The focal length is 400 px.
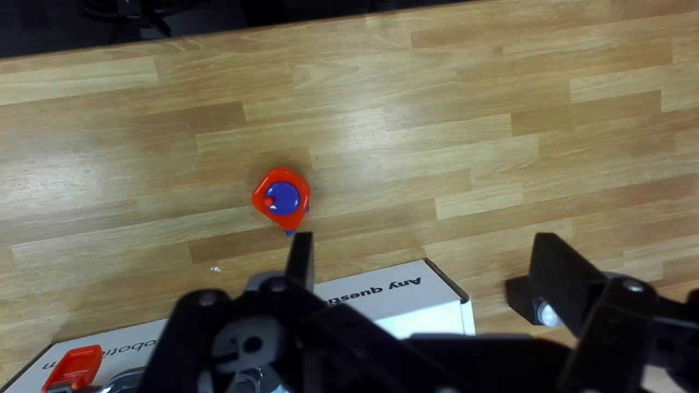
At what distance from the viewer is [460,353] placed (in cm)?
9.1

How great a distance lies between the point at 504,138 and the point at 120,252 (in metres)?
0.433

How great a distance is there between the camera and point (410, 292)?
15.18 inches

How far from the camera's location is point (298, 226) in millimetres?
438

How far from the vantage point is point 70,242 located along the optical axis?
0.408 meters

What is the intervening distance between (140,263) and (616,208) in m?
0.555

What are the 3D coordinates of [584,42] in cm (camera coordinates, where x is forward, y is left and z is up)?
(44.4, -26.0, 17.3)

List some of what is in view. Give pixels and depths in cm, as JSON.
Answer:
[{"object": "red tape", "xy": [282, 197], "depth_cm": 39.7}, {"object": "desk", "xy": [355, 137], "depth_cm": 42.9}, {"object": "box", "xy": [423, 297], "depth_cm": 37.3}]

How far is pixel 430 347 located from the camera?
3.68 inches

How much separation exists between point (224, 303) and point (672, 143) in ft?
1.888

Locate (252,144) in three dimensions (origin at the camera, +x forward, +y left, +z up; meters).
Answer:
(0.414, 0.101, 0.056)

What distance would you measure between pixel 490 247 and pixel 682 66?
0.307 meters

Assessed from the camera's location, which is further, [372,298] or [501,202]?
[501,202]

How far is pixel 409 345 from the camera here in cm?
8.5

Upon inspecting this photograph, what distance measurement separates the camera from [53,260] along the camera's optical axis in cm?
40.9

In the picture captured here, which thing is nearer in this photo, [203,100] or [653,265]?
[203,100]

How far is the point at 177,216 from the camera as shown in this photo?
41.8 centimetres

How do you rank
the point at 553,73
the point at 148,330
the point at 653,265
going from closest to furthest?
the point at 148,330 → the point at 553,73 → the point at 653,265
